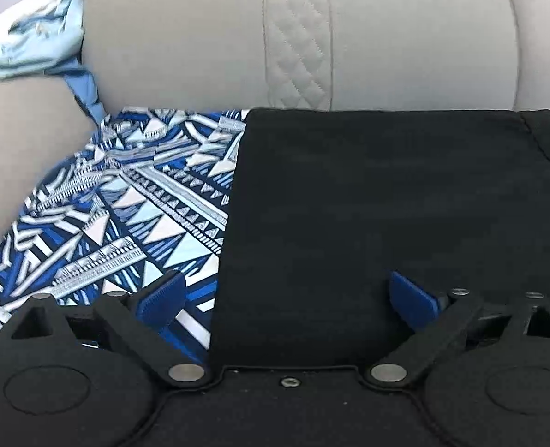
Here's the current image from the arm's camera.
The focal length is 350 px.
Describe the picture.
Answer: A black gripper with blue pads is in front of a grey sofa, where a black cloth lies beside a blue-and-white geometric patterned cloth and a light blue fabric hangs at the upper left.
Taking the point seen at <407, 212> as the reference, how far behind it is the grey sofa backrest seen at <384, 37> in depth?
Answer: About 7.1 in.
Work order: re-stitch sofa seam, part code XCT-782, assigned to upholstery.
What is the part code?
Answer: The part code is XCT-782.
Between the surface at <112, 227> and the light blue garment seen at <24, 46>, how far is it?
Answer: About 15.8 in.
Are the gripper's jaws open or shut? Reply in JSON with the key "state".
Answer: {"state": "open"}
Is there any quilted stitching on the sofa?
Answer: Yes, on the backrest.
